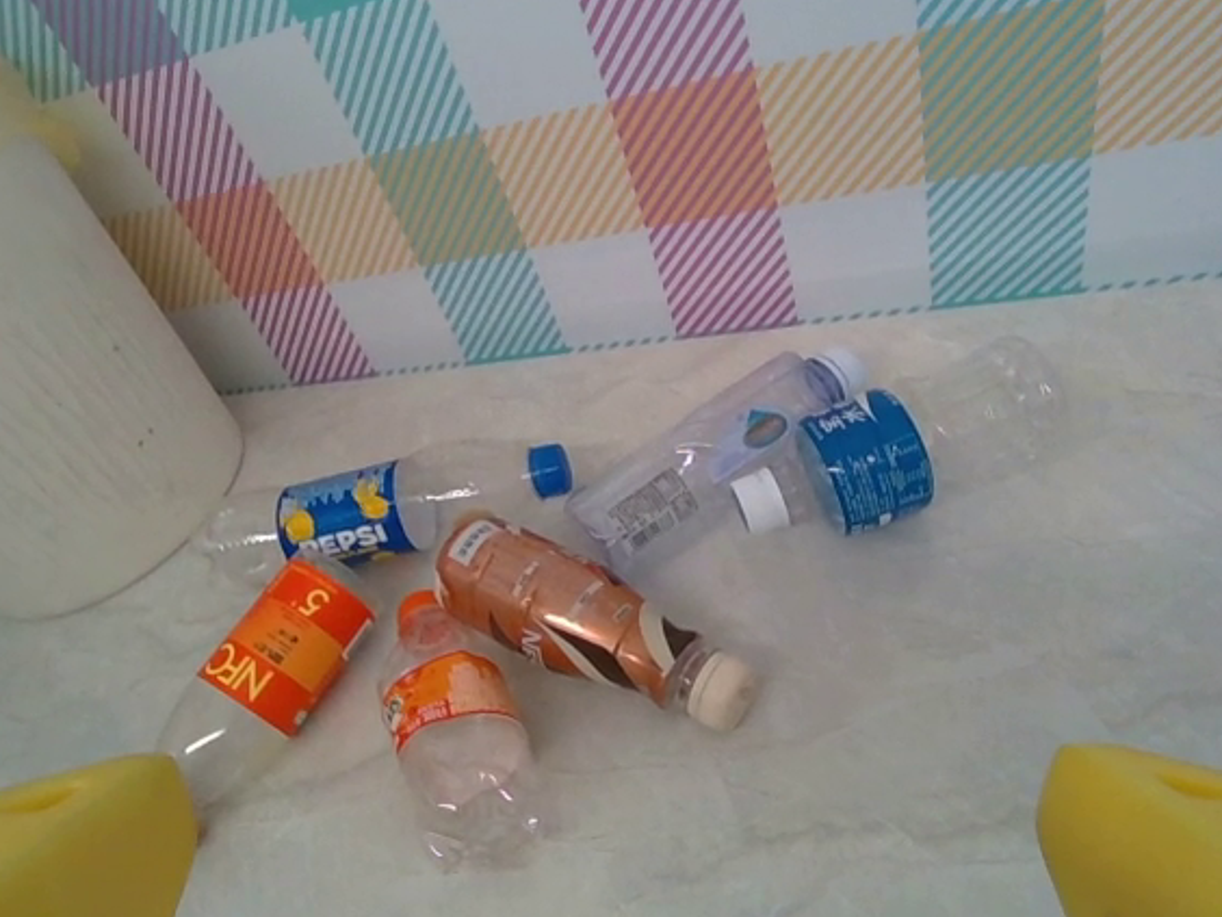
Would you need to add to the orange-label bottle located at (284,653)'s x-coordinate to reach the centre's x?
1: yes
2: no
1
If the brown-labelled bottle located at (553,605) and the orange-label bottle located at (284,653) were both pushed leftward across the camera's view, which of the orange-label bottle located at (284,653) or the brown-labelled bottle located at (553,605) would be in the lead?
1: the orange-label bottle
2: the brown-labelled bottle
1
